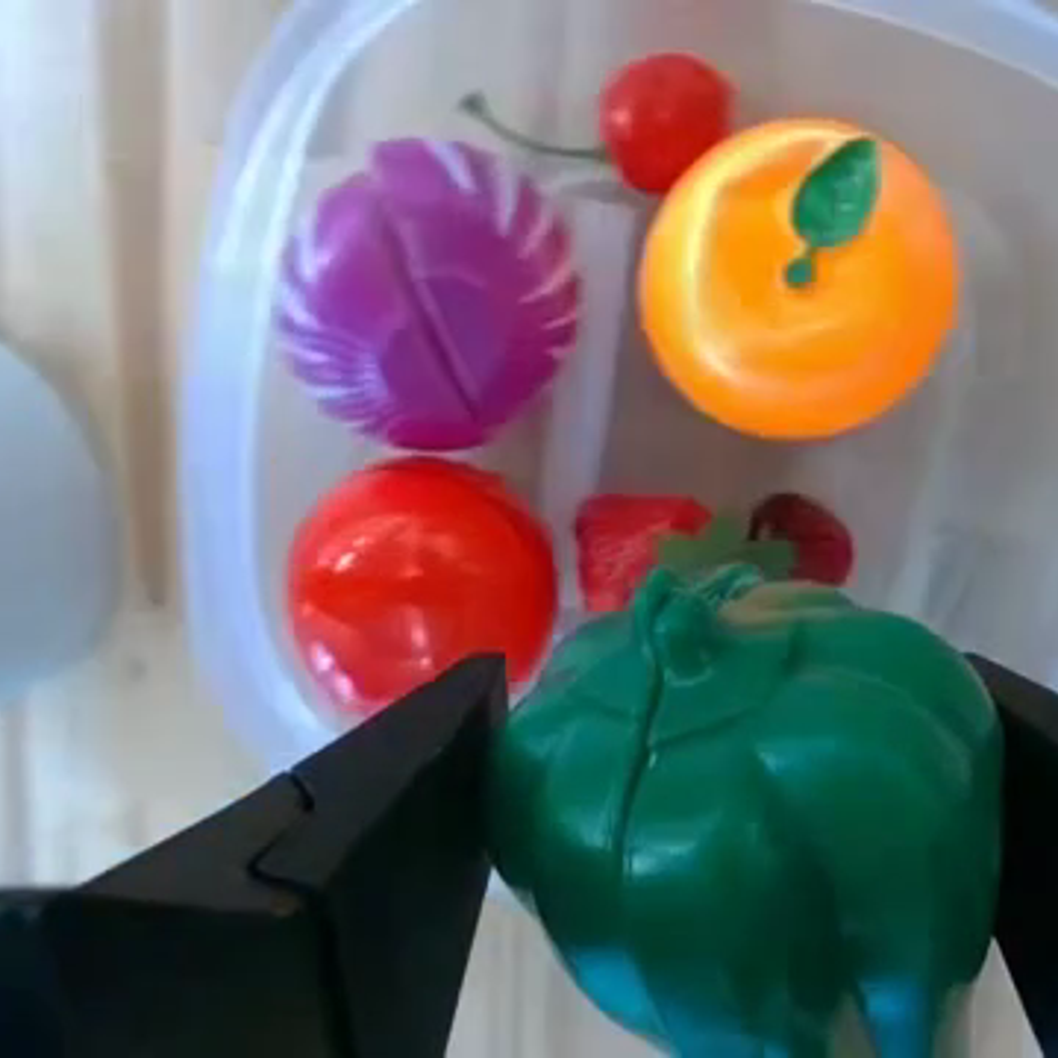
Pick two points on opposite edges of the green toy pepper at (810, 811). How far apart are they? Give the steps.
Actual size ≈ 4.4 cm
Edge pixels: (492, 811), (997, 811)
Size in the image = 997 - 492 = 505 px
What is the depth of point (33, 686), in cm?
23.0
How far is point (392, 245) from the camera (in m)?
0.16
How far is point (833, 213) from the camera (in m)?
0.14
